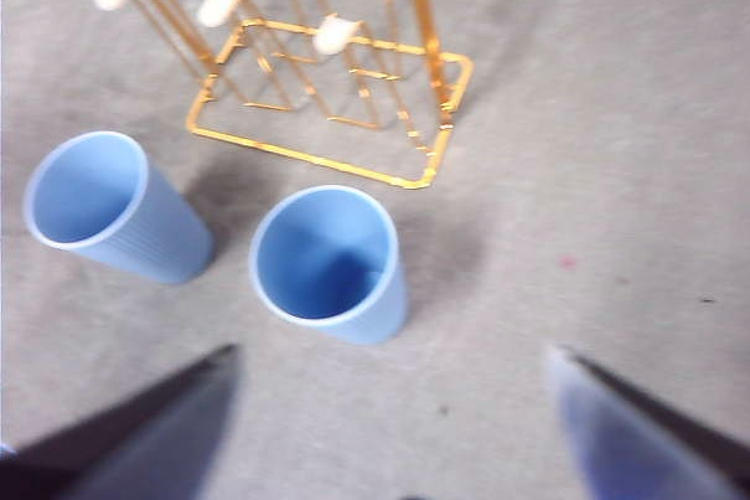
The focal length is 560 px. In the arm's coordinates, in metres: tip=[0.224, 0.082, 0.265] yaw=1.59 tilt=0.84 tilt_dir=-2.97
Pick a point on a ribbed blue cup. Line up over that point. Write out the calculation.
Ribbed blue cup: at (101, 202)
Where the gripper would land: (469, 476)
Error right in the image ≈ -0.259 m
Error up in the image ≈ 0.180 m
Image right, in the arm's axes = (cos(yaw), sin(yaw)) = (cos(1.59), sin(1.59)) = (-0.019, 1.000)
Image up, in the arm's axes = (-sin(yaw), cos(yaw)) = (-1.000, -0.019)
Move = error right * image right + error up * image up = -0.259 * (-0.019, 1.000) + 0.180 * (-1.000, -0.019) = (-0.175, -0.262) m
Target = tip + move = (0.224, 0.082) + (-0.175, -0.262) = (0.049, -0.180) m
Distance to move = sqrt((-0.175)^2 + (-0.262)^2) = 0.315 m
Lined up before the move (within 0.02 m)? 0.315 >= 0.02, so no
